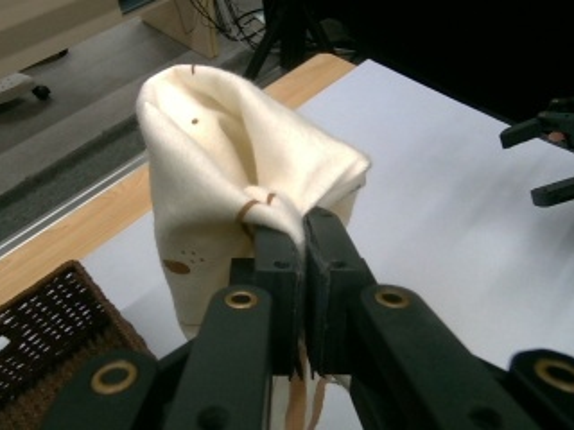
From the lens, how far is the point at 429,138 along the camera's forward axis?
61.3cm

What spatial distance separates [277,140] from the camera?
4.63 inches

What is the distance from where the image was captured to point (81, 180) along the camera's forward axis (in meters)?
1.348

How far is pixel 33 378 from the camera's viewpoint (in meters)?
0.379

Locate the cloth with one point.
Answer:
(230, 169)

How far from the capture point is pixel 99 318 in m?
0.406

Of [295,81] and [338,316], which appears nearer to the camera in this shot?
[338,316]

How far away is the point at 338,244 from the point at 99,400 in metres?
0.056

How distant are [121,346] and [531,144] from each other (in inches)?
24.69

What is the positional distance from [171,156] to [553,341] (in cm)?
47.4

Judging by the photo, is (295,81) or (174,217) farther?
(295,81)

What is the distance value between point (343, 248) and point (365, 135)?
1.820ft

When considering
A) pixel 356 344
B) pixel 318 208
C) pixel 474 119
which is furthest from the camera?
pixel 474 119

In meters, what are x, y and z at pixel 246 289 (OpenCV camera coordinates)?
(-0.008, 0.014, 0.074)

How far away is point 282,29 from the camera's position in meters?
1.569

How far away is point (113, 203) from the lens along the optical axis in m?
0.550

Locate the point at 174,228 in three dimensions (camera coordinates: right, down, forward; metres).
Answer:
(-0.037, 0.004, 0.124)

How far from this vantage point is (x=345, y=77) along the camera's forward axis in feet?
2.311
